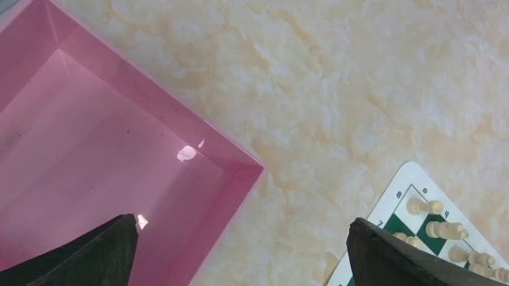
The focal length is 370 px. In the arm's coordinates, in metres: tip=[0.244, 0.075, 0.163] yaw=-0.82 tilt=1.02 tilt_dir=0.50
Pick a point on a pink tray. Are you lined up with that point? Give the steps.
Pink tray: at (57, 139)
Spot straight below the gripper: (171, 222)
Error right in the image ≈ -0.083 m
Error up in the image ≈ 0.059 m
Image right, in the arm's axes = (cos(yaw), sin(yaw)) = (cos(-0.82), sin(-0.82)) = (0.682, -0.731)
Image up, in the arm's axes = (-sin(yaw), cos(yaw)) = (0.731, 0.682)
Move = error right × image right + error up × image up = -0.083 × (0.682, -0.731) + 0.059 × (0.731, 0.682) = (-0.013, 0.101) m
New position = tip + move = (0.244, 0.075) + (-0.013, 0.101) = (0.231, 0.176) m
Length of the move = √((-0.013)² + 0.101²) = 0.102 m
Lined up (within 0.02 m)? 0.102 ≥ 0.02, so no
